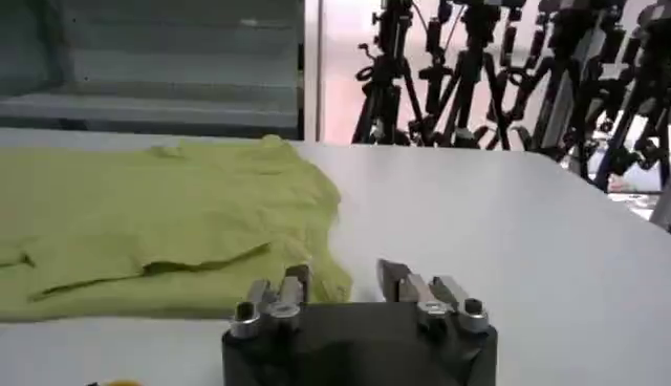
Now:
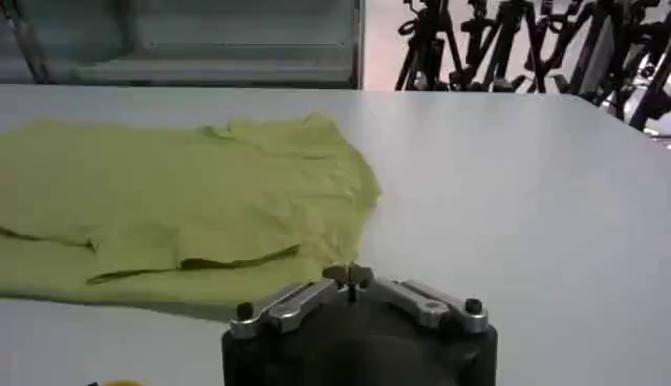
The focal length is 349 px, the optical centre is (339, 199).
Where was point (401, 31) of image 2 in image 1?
[358, 77]
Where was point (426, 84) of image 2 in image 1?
[383, 132]
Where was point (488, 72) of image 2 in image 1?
[448, 122]
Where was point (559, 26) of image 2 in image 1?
[519, 79]
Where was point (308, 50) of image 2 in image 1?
[258, 93]
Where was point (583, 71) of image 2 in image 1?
[545, 124]
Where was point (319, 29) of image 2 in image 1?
[272, 72]
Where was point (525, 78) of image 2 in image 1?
[488, 129]
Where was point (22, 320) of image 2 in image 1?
out of view
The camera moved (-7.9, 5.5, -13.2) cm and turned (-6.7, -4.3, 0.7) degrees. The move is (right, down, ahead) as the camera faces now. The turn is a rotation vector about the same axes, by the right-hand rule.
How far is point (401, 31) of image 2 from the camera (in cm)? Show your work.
Match in image 1: (358, 77)
Lens distortion: small
Corrected for the turn = (358, 77) rotated by (6.7, 4.3, -0.7) degrees = (384, 28)
Shift in x = 384 - 401 = -17 px
Pixels from centre = 384 - 339 = 45 px
Depth = (focal length × move right - pixels from centre × move ahead) / shift = (349 × (-7.9) - 45 × (-13.2)) / (-17) = (-2757.1 - (-594)) / (-17) = -2163.1 / (-17) = 127.2 cm
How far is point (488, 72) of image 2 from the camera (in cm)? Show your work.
Match in image 1: (448, 122)
Lens distortion: small
Corrected for the turn = (448, 122) rotated by (6.7, 4.3, -0.7) degrees = (481, 73)
Shift in x = 481 - 488 = -7 px, too small to triangulate
Estimated depth ≈ 116.3 cm
